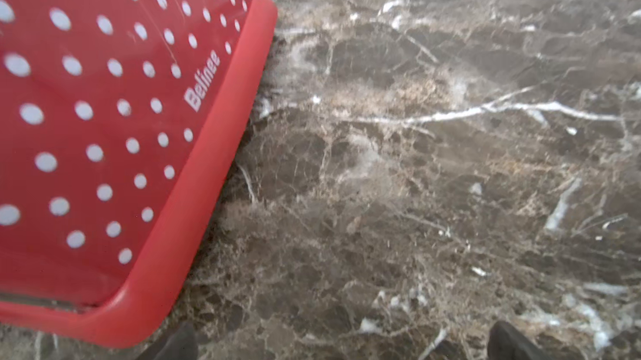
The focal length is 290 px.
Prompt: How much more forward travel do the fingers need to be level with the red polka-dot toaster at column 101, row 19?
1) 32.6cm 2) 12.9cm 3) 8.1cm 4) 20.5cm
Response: 3) 8.1cm

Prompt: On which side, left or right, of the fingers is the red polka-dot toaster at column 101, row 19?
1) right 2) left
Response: 2) left

